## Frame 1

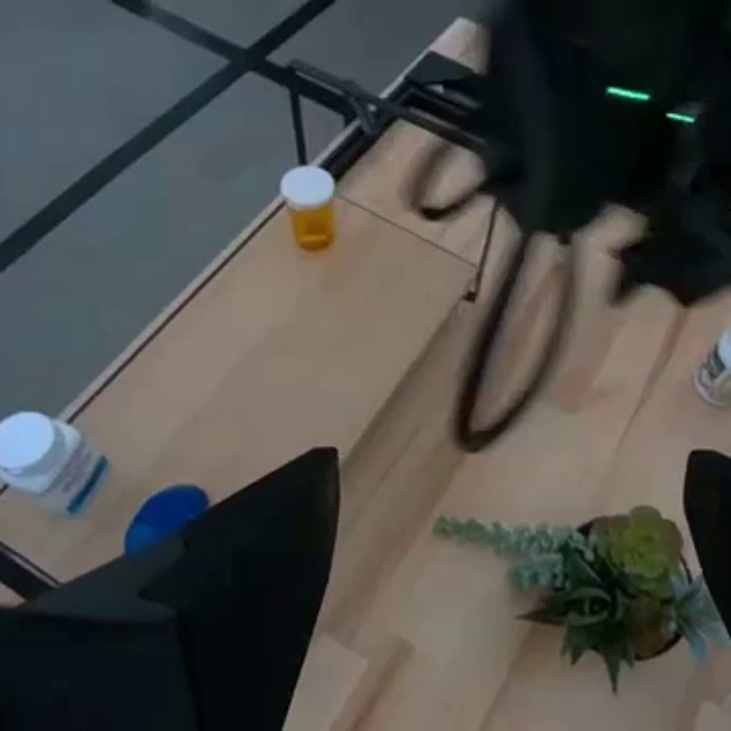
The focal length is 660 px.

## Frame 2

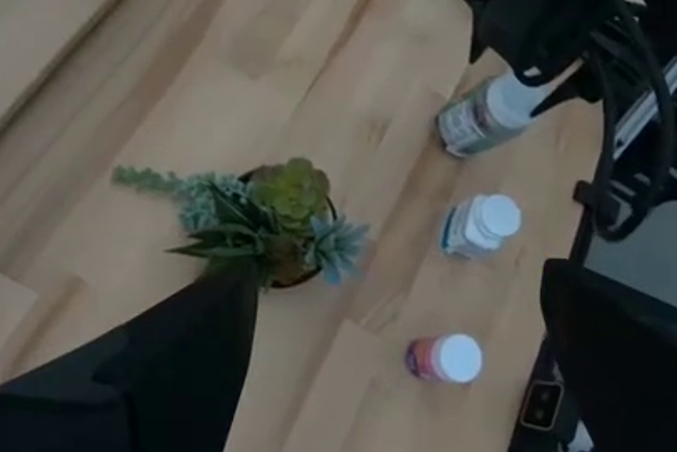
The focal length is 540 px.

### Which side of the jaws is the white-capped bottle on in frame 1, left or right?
left

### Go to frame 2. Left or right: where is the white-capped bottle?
right

